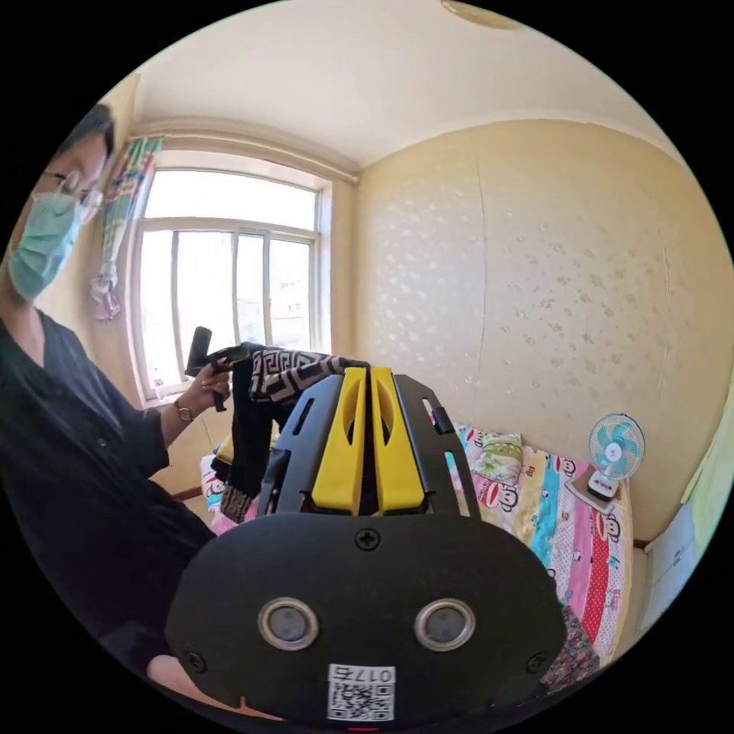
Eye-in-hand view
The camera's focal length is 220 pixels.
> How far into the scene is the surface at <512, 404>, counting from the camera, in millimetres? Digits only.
1208
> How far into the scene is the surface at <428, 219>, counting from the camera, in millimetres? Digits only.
1313
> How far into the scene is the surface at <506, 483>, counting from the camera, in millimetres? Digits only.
935
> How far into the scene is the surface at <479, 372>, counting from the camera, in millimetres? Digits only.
1345
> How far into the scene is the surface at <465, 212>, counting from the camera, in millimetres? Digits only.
1114
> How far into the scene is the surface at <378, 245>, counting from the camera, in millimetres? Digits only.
1673
